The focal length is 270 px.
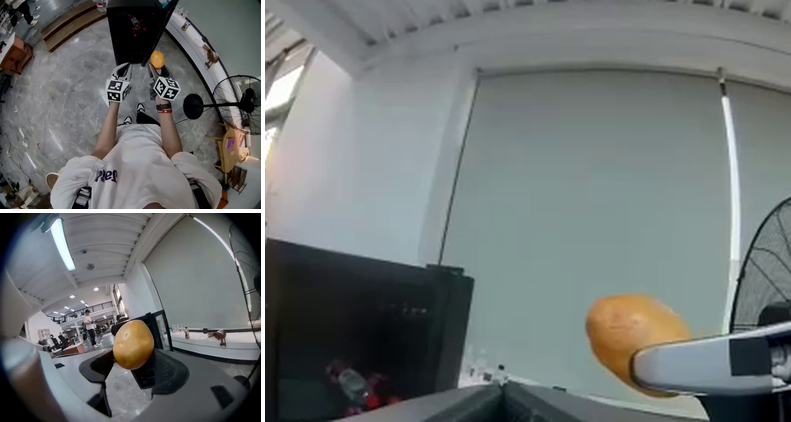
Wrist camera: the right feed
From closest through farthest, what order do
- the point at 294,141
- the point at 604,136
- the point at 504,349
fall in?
the point at 504,349 < the point at 604,136 < the point at 294,141

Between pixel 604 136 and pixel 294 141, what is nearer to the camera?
pixel 604 136

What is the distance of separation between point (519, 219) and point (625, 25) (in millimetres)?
1557

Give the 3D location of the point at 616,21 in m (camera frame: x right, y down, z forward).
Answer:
(0.632, -1.340, 1.726)

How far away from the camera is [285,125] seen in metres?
2.690

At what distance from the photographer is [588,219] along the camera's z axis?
1.679m

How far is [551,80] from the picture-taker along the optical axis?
2065 millimetres

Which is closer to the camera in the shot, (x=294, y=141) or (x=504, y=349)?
(x=504, y=349)

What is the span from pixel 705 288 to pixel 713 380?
1.641 metres

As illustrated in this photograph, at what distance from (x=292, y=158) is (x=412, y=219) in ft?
6.901

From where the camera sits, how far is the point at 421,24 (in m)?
2.122

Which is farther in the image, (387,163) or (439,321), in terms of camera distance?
(387,163)

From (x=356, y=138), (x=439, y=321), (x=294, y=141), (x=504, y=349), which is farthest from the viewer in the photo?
(x=294, y=141)

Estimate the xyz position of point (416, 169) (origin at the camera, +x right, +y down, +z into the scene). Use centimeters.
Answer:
(-77.5, -30.8, 180.4)

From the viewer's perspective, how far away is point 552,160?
1.852 m

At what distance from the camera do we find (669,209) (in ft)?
5.195

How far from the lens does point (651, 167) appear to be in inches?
66.41

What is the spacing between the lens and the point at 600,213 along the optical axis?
5.484 feet

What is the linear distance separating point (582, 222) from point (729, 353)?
5.218 feet

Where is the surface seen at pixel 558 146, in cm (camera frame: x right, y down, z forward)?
(20.9, -45.0, 187.6)

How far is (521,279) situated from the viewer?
1.658m

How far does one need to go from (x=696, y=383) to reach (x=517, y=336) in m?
1.605

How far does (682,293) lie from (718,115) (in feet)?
4.108
